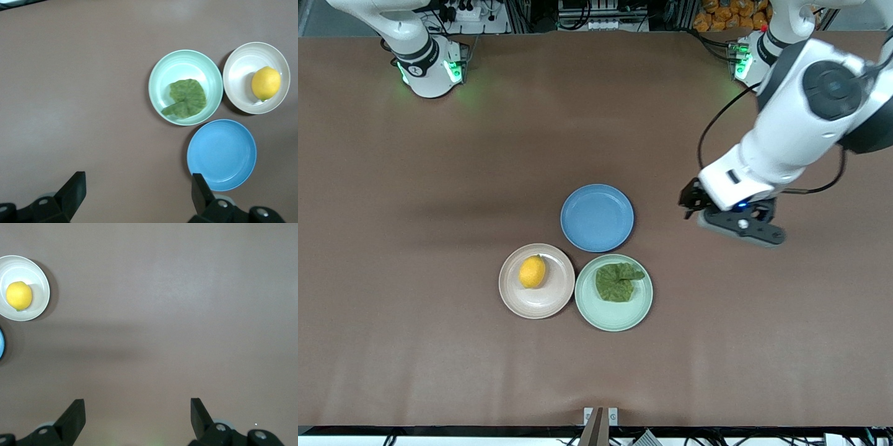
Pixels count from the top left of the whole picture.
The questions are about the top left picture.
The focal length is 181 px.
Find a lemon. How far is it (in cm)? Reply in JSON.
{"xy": [266, 82], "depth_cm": 46.8}
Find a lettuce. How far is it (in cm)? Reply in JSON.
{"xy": [187, 97], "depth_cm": 49.2}
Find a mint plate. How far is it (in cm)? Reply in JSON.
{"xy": [162, 75], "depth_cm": 48.6}
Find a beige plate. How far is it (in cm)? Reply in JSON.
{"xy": [242, 65], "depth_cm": 51.1}
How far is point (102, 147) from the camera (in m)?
0.48
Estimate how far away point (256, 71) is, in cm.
51.4
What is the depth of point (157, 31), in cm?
49.0
